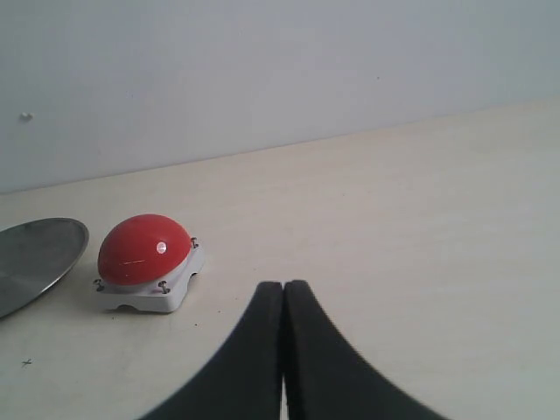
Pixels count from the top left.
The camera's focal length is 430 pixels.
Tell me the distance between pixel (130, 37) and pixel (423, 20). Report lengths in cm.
About 41.7 cm.
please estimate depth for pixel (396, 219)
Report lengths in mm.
About 476 mm.
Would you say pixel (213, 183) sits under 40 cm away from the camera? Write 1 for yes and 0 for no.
0
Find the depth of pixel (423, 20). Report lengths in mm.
About 611 mm.
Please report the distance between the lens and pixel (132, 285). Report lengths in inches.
About 16.4 in.
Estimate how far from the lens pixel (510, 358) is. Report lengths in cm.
About 30.7 cm.
